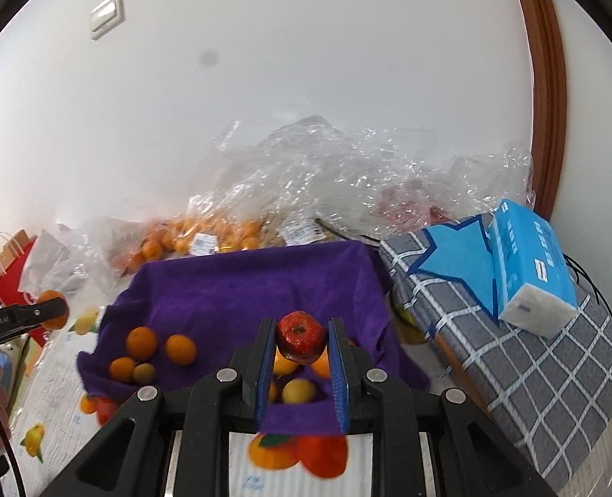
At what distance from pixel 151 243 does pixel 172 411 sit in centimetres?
43.7

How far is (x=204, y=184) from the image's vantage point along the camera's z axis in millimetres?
444

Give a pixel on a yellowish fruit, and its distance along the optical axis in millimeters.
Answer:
(298, 390), 189 millimeters

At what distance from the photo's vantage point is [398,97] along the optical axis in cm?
35.2

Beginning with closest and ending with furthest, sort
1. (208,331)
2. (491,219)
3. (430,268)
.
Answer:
(430,268)
(208,331)
(491,219)

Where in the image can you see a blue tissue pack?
(529,263)

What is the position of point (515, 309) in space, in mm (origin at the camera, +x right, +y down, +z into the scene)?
(198, 55, 183)

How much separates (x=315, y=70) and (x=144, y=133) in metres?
0.333

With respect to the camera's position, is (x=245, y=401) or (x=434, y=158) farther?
(x=434, y=158)

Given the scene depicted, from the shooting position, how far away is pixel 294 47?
319 millimetres

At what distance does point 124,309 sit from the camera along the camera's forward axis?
28.1cm

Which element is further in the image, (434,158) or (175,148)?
(175,148)

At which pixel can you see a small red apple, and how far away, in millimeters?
(300, 338), 107 millimeters

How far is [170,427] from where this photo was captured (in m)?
0.059

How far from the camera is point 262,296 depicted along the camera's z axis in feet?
1.036

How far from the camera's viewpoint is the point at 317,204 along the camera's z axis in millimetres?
378

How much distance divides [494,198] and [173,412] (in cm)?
46.7

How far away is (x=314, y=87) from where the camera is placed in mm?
356

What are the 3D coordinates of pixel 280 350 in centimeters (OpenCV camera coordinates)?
(-1.1, 4.5, 11.0)

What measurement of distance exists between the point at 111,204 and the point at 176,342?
0.454 meters
